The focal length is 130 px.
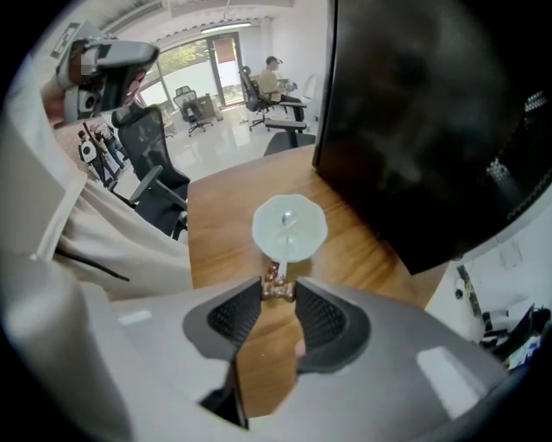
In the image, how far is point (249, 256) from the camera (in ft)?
0.79

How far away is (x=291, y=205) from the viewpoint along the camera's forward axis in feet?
0.69

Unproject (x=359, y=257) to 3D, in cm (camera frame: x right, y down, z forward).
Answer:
(16.2, 8.1, 22.6)

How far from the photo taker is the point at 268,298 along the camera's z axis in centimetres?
10.7

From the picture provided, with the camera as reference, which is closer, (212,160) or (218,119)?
(212,160)

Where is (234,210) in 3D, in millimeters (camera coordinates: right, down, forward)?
(-105, -16, 303)

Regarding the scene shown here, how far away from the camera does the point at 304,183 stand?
13.47 inches

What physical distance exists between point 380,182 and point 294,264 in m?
0.21

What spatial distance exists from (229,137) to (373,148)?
2.71 meters

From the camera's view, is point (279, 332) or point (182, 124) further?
point (182, 124)

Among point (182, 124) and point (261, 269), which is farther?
point (182, 124)

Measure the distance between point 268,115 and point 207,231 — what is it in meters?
3.19

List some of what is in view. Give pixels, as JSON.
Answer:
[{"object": "spoon", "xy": [286, 223]}, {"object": "cup", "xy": [306, 243]}]

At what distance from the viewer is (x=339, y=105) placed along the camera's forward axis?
185 millimetres

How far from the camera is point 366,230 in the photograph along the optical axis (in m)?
0.26

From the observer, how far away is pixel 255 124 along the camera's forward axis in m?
2.20

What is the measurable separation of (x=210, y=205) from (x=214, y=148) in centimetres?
230.0

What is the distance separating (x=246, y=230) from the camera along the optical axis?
0.896ft
